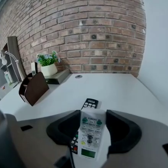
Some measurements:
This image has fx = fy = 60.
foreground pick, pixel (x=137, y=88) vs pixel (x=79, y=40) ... Pixel (x=137, y=88).
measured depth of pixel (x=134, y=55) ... 0.345 m.
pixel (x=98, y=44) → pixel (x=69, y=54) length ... 0.243 m.
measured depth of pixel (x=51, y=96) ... 0.304 m.
